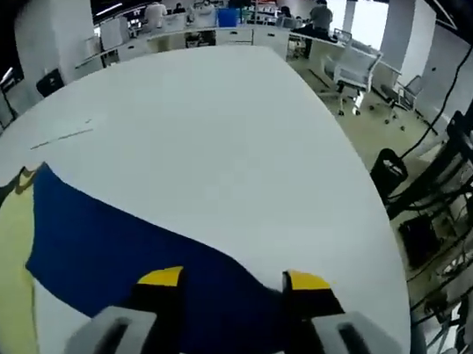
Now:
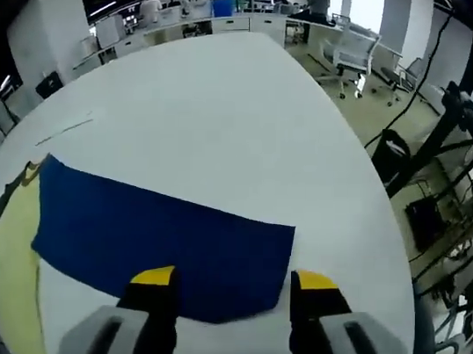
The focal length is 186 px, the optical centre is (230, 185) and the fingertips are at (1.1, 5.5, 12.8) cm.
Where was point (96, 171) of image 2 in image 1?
[93, 190]
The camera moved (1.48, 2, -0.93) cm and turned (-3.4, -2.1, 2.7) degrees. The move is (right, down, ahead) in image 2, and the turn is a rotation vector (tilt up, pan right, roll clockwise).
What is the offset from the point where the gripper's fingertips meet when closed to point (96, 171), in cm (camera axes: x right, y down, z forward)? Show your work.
Same point in image 1: (93, 190)
Lens distortion: too large to triangulate
Depth by eye: about 20.3 cm
Right of the camera: about -18.3 cm
Down from the camera: about -1.9 cm
From the fingertips = (right, down, depth) - fingertips = (-18.3, -1.9, 20.3) - (1.1, 5.5, 12.8) = (-19.4, -7.4, 7.5) cm
Would the fingertips close on that exact spot? no
